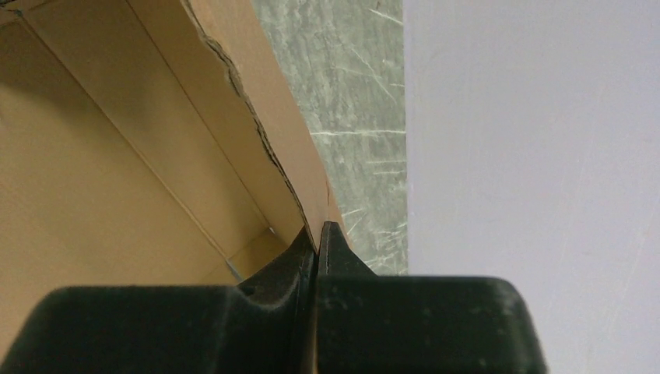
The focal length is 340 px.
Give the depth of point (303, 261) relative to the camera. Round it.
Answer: 9 cm
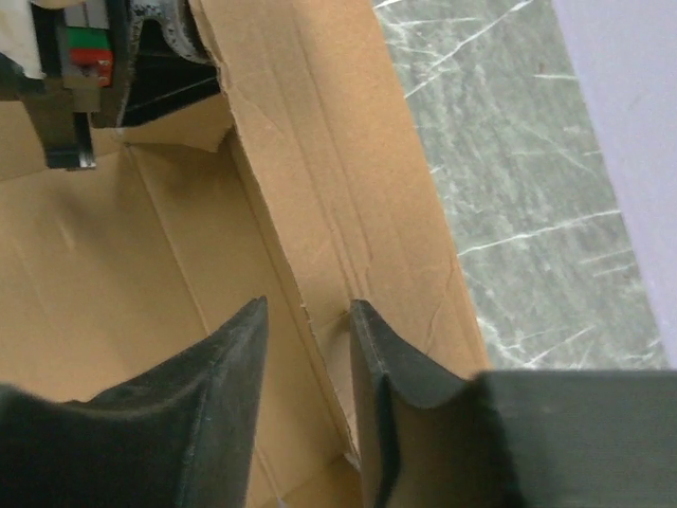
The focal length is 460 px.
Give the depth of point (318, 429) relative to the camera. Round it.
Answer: 33 cm
